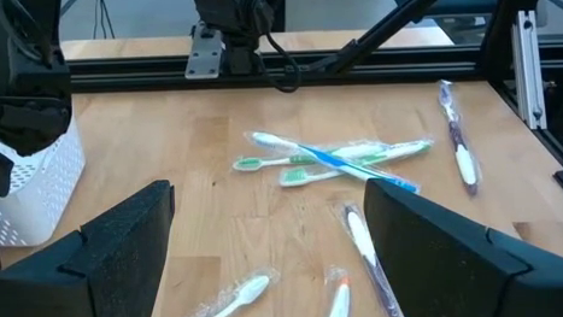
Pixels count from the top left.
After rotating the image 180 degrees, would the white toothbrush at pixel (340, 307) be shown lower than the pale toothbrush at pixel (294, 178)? No.
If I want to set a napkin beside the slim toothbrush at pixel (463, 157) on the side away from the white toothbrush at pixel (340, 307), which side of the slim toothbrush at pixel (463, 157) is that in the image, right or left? Right.
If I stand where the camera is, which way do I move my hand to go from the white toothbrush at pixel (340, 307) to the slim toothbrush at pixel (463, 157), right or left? Right.
